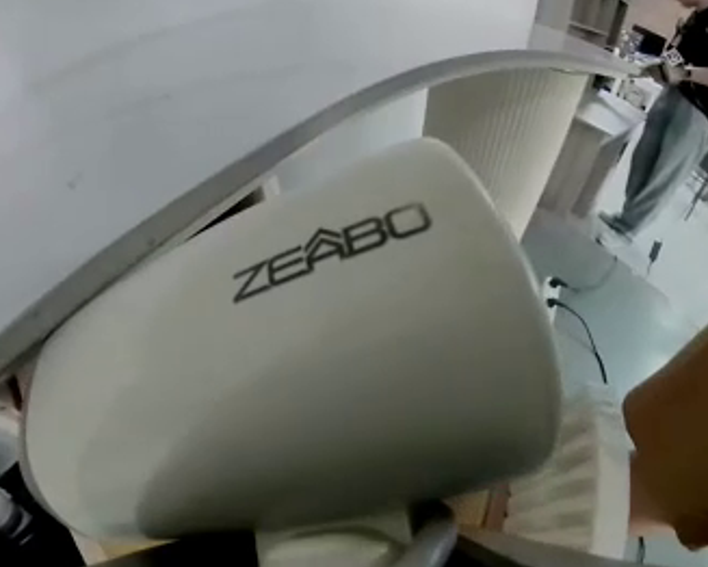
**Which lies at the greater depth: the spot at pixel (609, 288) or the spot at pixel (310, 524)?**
The spot at pixel (609, 288) is the more distant one.

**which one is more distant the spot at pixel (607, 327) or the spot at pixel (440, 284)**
Probably the spot at pixel (607, 327).

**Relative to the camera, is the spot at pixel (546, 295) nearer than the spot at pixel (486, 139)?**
No

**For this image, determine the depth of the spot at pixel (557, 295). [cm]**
84.3 cm, roughly.

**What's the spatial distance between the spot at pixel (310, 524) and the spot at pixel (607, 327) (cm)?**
Close to 103.6 cm.

